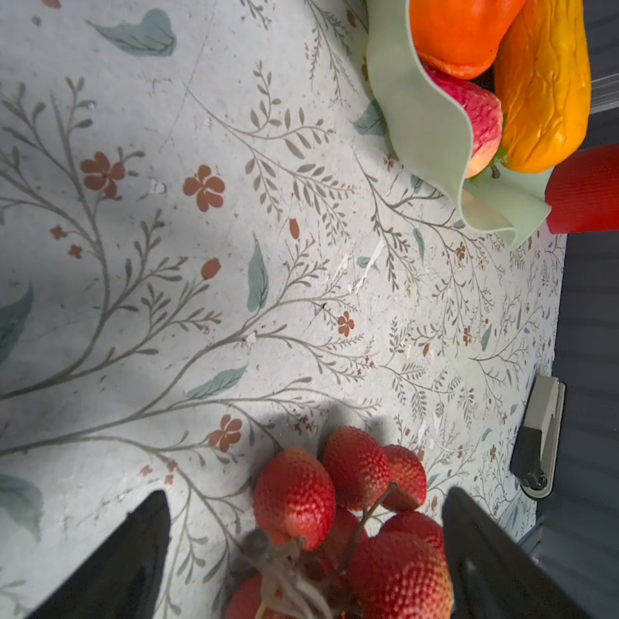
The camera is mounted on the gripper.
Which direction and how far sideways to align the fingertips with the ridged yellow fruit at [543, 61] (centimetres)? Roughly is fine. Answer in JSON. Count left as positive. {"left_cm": -13}
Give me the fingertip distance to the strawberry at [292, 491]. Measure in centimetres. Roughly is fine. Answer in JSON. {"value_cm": 5}
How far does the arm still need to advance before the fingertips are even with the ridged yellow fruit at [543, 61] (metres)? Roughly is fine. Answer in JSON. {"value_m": 0.16}
